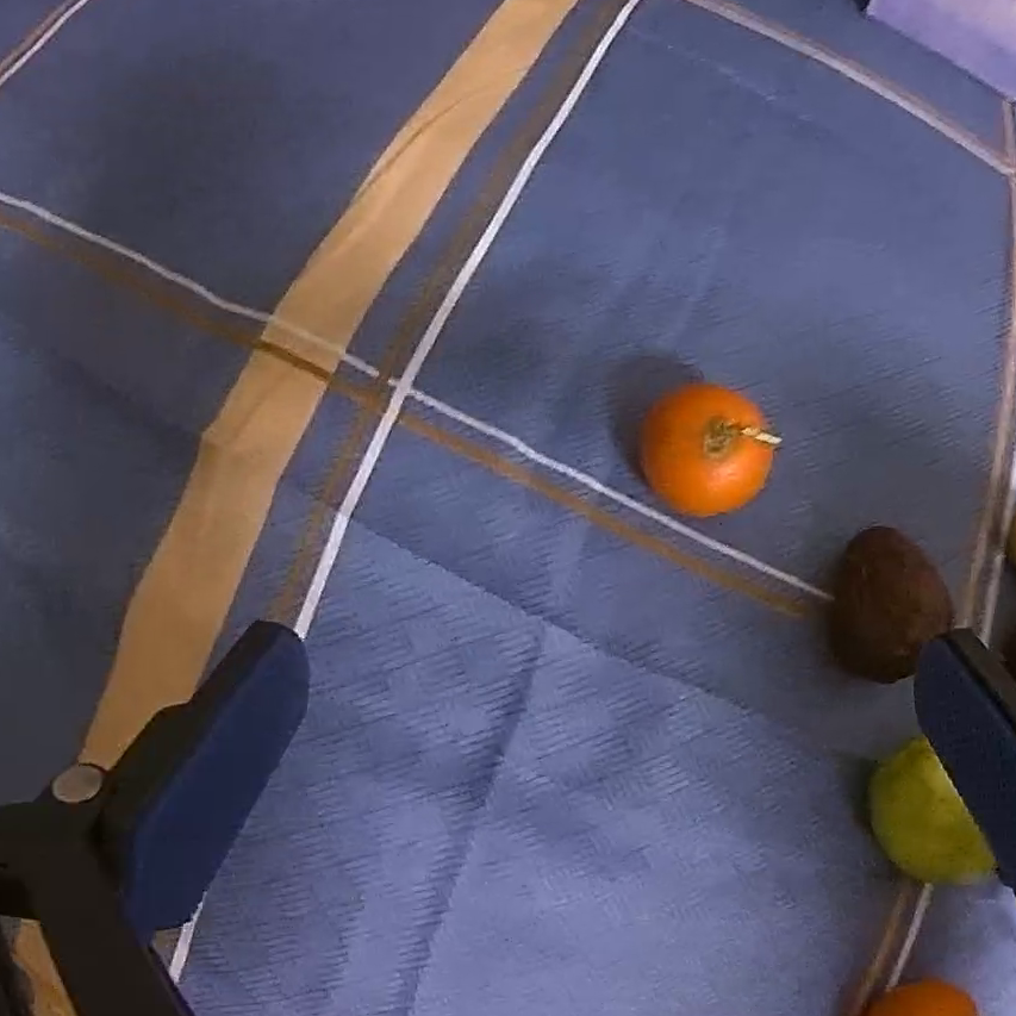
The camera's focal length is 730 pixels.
If a printed copy of the photo were rotated by 180 degrees once, where would the orange @ (709, 442) be, left or right?
left
Would the orange @ (709, 442) mostly fit inside a crop of the image's left half?
no
